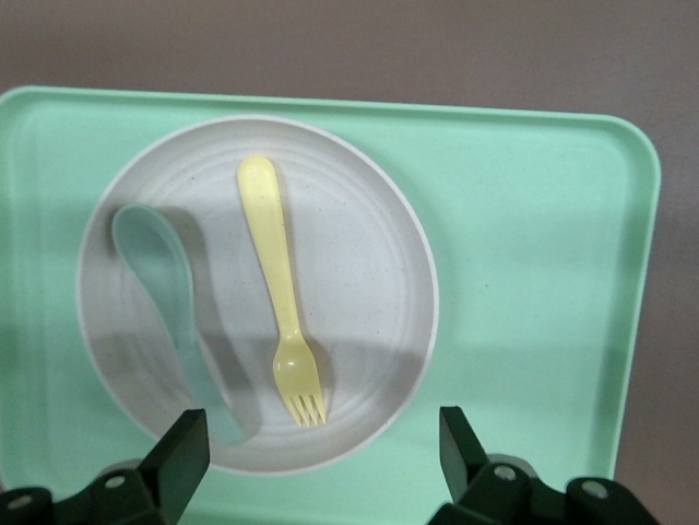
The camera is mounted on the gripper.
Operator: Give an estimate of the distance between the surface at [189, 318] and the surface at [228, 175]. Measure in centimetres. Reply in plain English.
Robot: Taking depth into account, the surface at [189, 318] and the surface at [228, 175] are 8.3 centimetres apart.
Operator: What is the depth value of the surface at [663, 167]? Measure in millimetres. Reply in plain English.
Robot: Relative to the camera, the surface at [663, 167] sits at a depth of 231 millimetres.
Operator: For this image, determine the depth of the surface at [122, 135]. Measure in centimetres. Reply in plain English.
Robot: Looking through the camera, the surface at [122, 135] is about 24.4 centimetres away.
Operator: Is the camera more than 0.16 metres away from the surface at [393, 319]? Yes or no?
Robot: yes
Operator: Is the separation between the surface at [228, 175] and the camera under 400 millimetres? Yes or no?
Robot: yes
